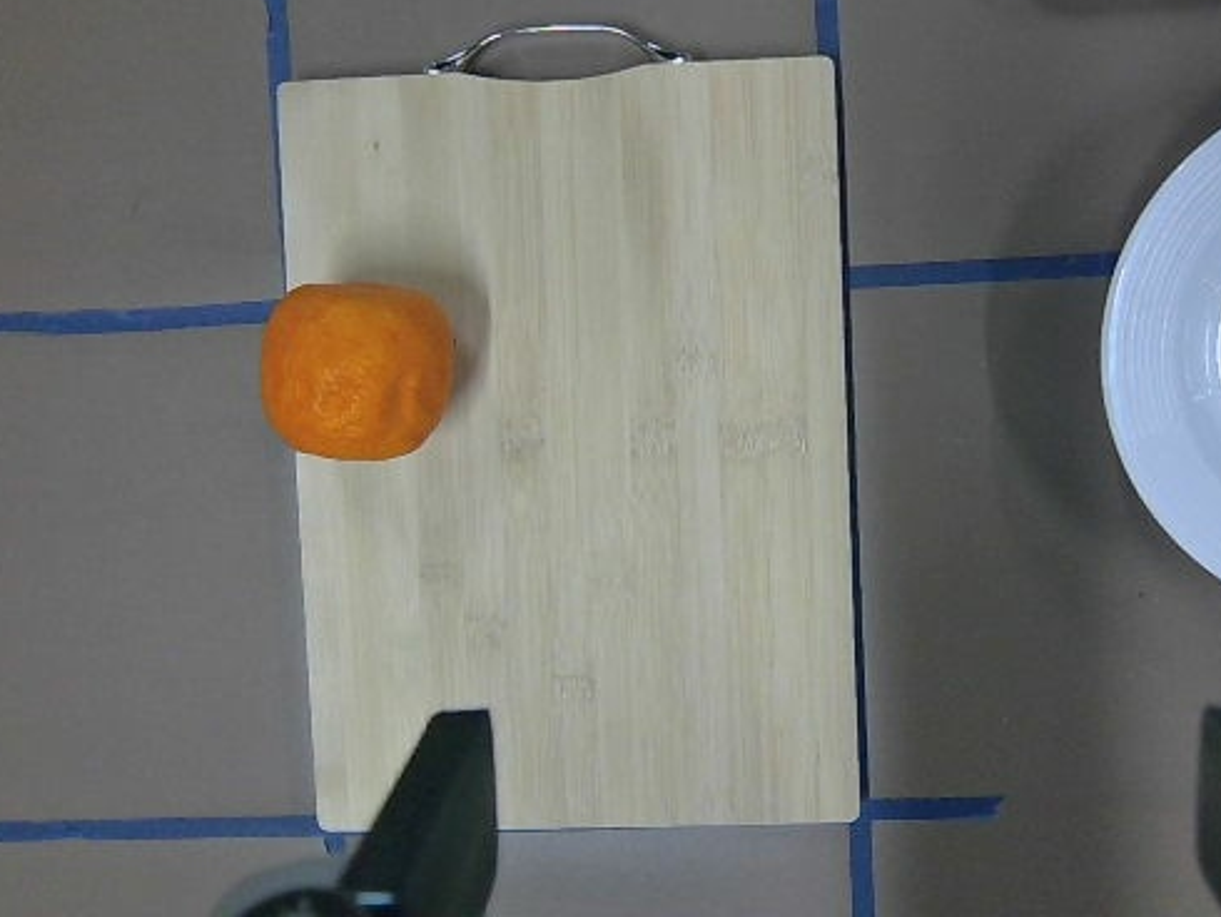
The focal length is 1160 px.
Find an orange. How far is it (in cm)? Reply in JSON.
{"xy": [355, 355], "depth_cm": 43.7}
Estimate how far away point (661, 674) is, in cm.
50.9
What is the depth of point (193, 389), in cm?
52.5
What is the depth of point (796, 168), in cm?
49.7
